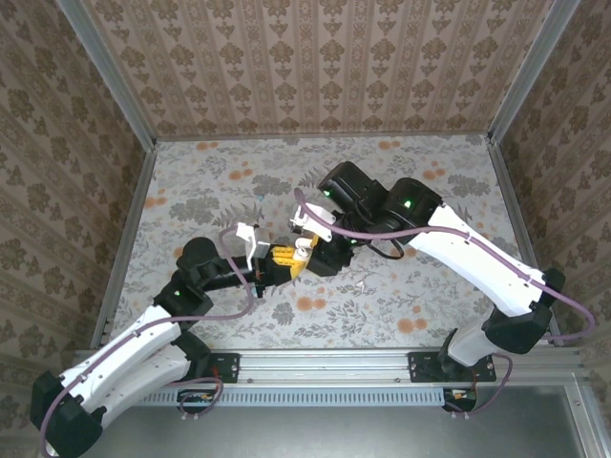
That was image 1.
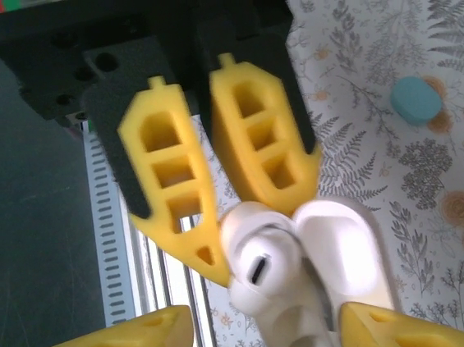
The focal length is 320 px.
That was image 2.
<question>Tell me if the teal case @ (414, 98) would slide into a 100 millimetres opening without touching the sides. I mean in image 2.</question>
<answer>Yep</answer>
